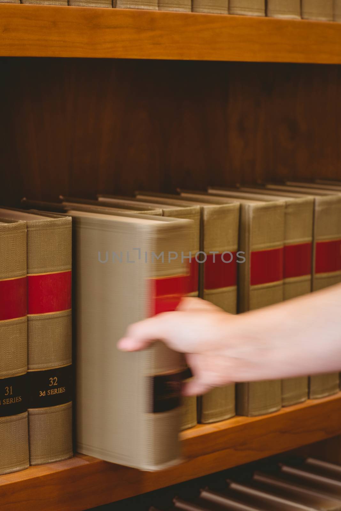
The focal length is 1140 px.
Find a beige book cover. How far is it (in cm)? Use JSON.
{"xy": [121, 300], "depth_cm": 116.2}
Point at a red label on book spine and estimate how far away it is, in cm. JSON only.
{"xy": [167, 293], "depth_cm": 115.1}
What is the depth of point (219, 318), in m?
1.05
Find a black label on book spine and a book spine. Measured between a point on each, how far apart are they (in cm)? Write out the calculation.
Black label on book spine: at (167, 391), depth ≈ 115.9 cm
Book spine: at (163, 355), depth ≈ 114.4 cm
Difference in the image plane ≈ 3.8 cm
Depth difference = 115.9 - 114.4 = 1.5 cm
Total distance = √(difference in the image plane² + depth difference²) = √(3.8² + 1.5²) = 4.1 cm
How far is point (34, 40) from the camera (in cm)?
112.3
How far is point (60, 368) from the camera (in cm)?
118.9
